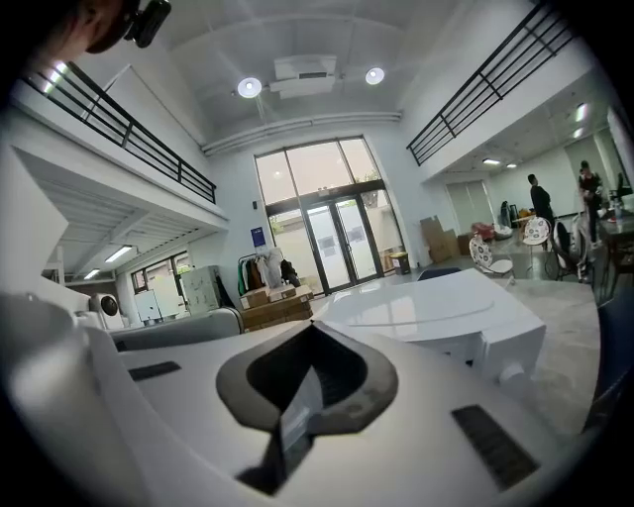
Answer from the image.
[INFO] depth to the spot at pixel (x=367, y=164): 13 ft
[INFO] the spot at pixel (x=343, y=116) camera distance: 11 ft
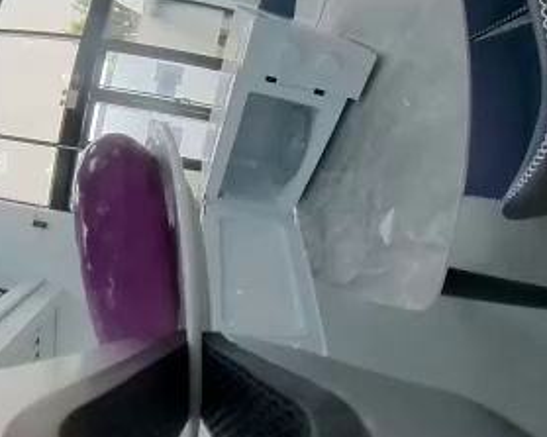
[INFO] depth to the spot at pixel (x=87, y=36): 10 ft
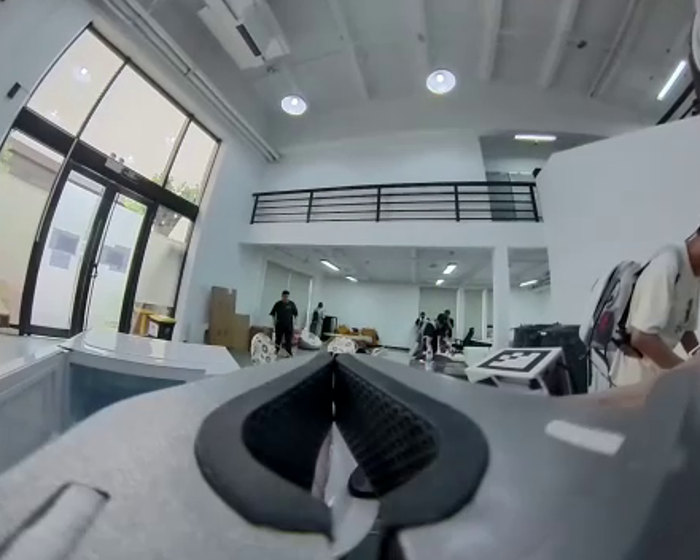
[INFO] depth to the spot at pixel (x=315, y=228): 15 ft
